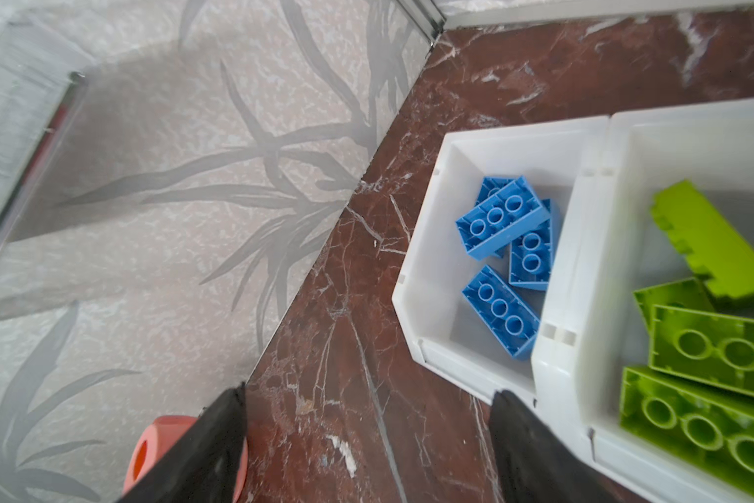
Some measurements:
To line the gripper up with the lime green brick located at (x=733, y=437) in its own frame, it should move 168mm to the right and 64mm down.
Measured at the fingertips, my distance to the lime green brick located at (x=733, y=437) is 182mm.
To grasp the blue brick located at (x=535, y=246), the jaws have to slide right.
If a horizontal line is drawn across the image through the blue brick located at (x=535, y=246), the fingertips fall below it.
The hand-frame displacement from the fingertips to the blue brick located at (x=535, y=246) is 138mm to the right, 52mm down and 160mm forward.
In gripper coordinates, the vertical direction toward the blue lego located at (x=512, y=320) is down.
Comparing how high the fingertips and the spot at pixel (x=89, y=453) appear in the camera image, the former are higher.
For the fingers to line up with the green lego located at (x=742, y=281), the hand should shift 192mm to the right.
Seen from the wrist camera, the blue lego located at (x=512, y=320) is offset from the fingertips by 114mm to the right.
